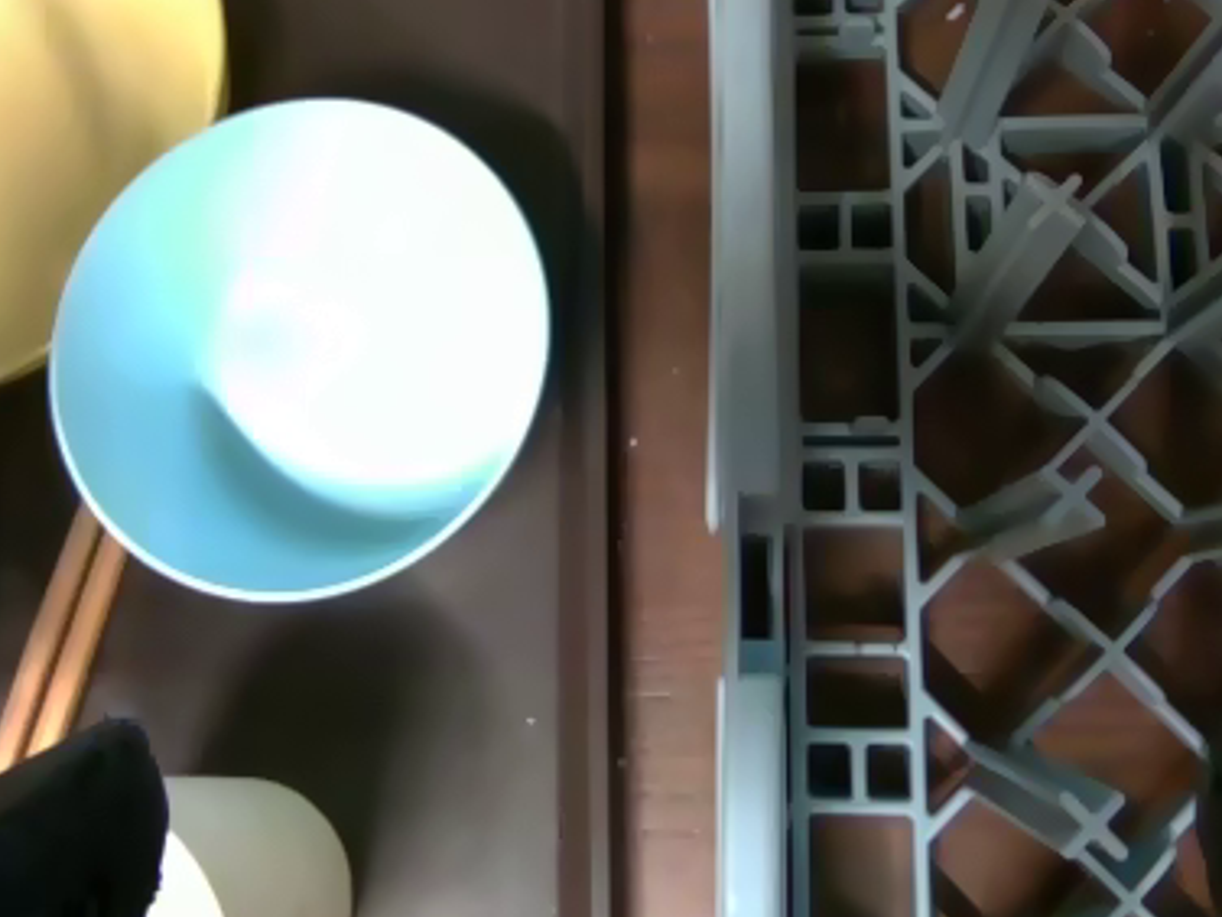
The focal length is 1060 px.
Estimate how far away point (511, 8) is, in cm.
30.6
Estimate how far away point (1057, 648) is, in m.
0.257
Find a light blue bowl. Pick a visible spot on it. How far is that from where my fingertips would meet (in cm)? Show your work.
Where the fingertips would meet: pixel (657, 808), depth ~ 9.5 cm
Light blue bowl: pixel (326, 216), depth ~ 27.8 cm
Ahead = object depth - fingertip depth = 27.8 - 9.5 = 18.3 cm
Right of the fingertips ~ -8.8 cm
Down from the fingertips ~ -8.9 cm
Straight-line distance = sqrt(ahead**2 + right**2 + down**2) = sqrt(18.3**2 + (-8.8)**2 + (-8.9)**2) = 22.2 cm
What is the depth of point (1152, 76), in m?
0.280
